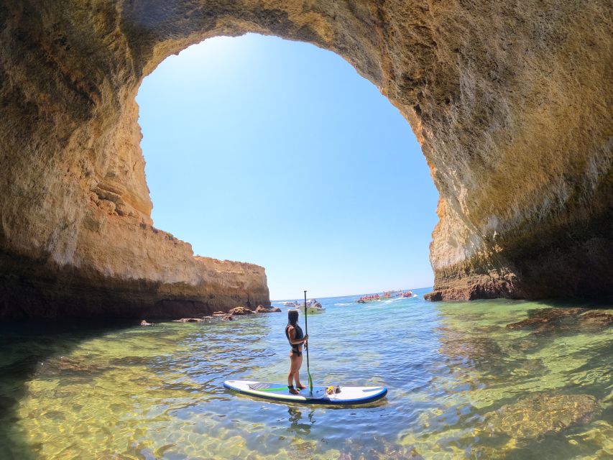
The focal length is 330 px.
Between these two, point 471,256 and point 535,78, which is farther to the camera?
point 471,256

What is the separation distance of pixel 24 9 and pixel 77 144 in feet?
12.0

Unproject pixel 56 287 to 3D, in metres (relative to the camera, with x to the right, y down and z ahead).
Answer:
(-9.08, 2.07, 12.13)

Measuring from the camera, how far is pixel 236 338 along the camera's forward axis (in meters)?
12.1

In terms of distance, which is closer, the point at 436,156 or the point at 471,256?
the point at 436,156

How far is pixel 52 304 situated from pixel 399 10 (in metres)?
14.6

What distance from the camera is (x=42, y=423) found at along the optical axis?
405cm

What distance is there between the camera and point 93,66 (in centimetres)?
919

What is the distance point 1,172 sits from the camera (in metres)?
8.29

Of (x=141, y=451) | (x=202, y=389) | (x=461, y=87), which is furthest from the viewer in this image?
(x=461, y=87)

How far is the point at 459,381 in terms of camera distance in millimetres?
5145

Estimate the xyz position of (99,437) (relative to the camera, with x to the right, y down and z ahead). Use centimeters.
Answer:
(-238, 238, 383)

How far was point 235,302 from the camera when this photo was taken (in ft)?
99.7

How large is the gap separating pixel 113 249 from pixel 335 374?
13.2 meters

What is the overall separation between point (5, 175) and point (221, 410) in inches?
329

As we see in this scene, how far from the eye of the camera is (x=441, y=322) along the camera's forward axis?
12.5m

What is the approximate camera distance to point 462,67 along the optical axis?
845cm

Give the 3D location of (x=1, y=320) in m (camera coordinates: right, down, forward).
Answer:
(-9.80, 2.90, 10.75)

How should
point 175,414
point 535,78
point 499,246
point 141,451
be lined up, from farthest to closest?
point 499,246 > point 535,78 > point 175,414 > point 141,451

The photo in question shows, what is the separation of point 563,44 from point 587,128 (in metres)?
2.13

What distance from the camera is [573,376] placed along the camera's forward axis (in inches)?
176

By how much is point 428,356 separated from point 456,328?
353 centimetres

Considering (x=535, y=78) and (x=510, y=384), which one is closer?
(x=510, y=384)
